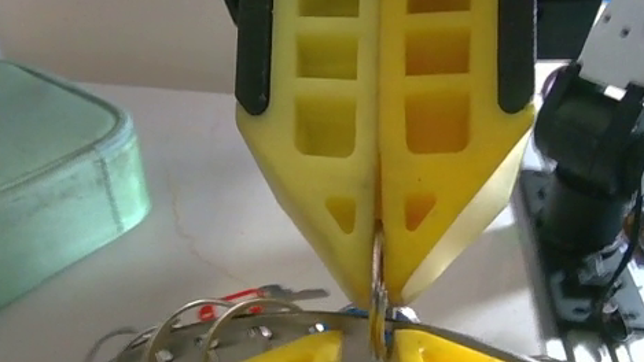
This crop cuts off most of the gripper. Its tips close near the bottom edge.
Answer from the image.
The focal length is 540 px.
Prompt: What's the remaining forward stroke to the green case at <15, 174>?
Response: 253 millimeters.

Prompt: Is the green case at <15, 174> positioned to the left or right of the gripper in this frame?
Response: Left.

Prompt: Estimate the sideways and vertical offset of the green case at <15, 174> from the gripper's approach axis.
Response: Left: 237 millimeters, down: 96 millimeters.

